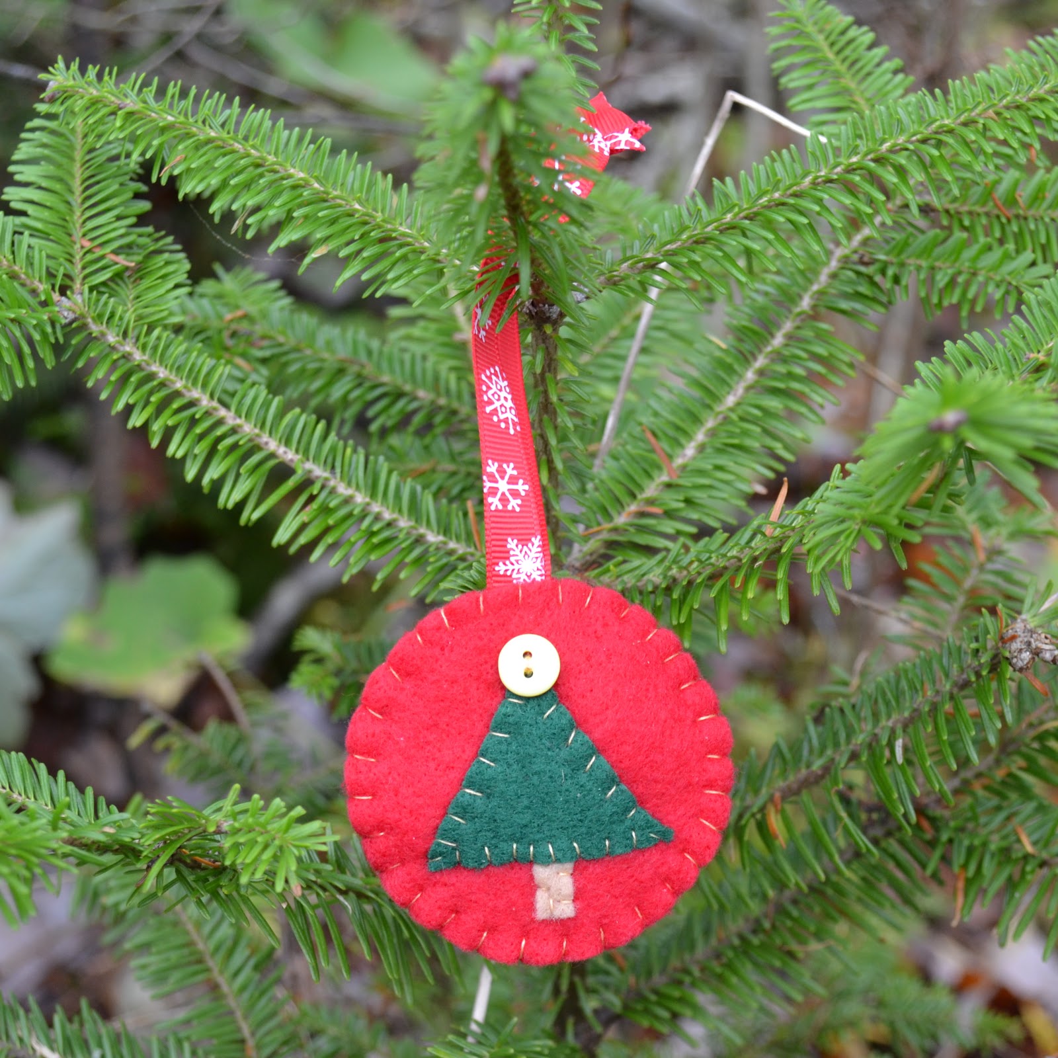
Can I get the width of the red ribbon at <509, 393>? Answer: about 0.009 m
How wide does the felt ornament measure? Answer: about 0.070 m
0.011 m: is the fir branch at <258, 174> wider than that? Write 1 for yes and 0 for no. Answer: 1
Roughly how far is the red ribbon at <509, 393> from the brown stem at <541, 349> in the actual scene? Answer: about 0.011 m
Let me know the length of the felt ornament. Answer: about 0.163 m
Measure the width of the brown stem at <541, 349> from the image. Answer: about 0.004 m
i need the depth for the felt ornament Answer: about 0.248 m
